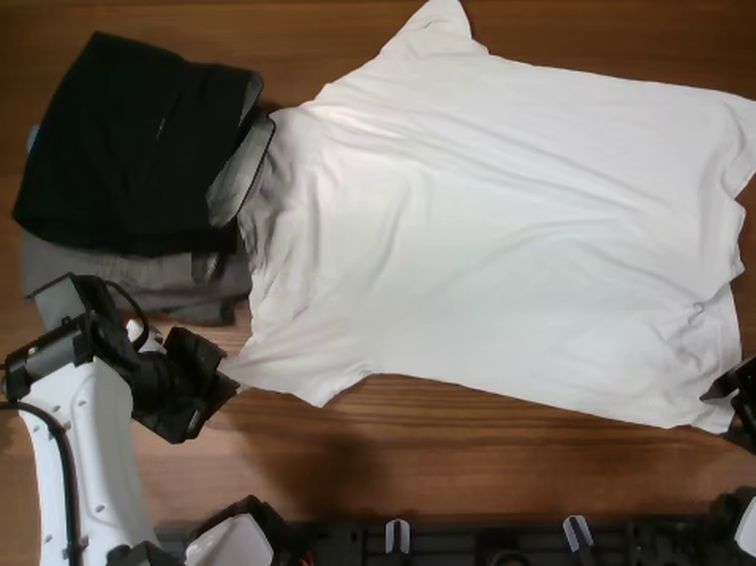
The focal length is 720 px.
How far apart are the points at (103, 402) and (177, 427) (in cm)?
20.3
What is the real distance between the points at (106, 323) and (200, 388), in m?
0.15
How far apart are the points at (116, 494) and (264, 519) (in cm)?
26.6
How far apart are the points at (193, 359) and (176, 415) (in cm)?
5.7
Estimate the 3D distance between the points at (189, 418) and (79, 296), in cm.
15.9
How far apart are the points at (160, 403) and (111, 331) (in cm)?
11.4
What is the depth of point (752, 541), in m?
0.65
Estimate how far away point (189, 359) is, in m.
0.72
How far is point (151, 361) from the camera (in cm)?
65.8
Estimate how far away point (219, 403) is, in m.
0.74
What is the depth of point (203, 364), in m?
0.71
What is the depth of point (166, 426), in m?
0.71
